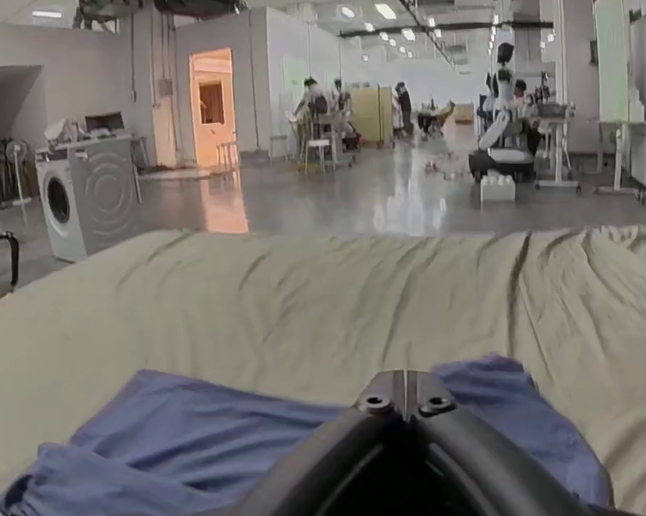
Is the surface at (115, 198) farther from the camera than the surface at (443, 193), or is it the other way around? Reply in plain English. The surface at (443, 193), by depth.
Compute the depth of the surface at (173, 220) in camera coordinates. No need to be exact. Reply in plain English. That's 4.0 m.
The surface at (614, 19) vs the surface at (383, 20): is the first one farther from the camera? Reply YES or NO. NO
Is the gap between the camera and the surface at (241, 132) smaller than 10 m? Reply YES or NO. YES
How far is the surface at (282, 38) from me, looking through this camera? No need to be exact. Reply in plain English. 7.0 m from the camera.
How far are the surface at (614, 19) and the surface at (383, 20) from each other? No need to be exact. Reply in plain English. Just about 5.1 m.
